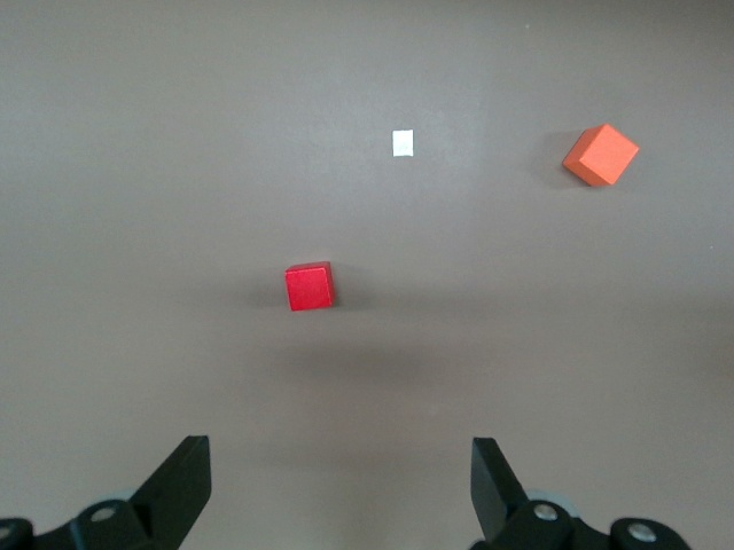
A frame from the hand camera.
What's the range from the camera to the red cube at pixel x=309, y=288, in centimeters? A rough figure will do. 52 centimeters
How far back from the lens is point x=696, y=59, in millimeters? 517 millimeters
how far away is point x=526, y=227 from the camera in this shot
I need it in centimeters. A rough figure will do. 55 centimeters
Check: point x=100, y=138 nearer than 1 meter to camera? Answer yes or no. yes
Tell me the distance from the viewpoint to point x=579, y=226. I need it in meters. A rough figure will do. 0.55 meters
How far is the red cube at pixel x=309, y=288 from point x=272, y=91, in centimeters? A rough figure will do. 24 centimeters
